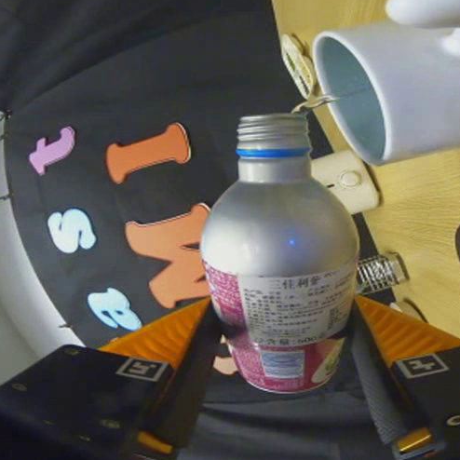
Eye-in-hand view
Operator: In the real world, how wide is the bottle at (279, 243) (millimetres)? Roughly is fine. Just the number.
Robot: 56
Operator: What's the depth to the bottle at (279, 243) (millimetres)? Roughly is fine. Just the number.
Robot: 94
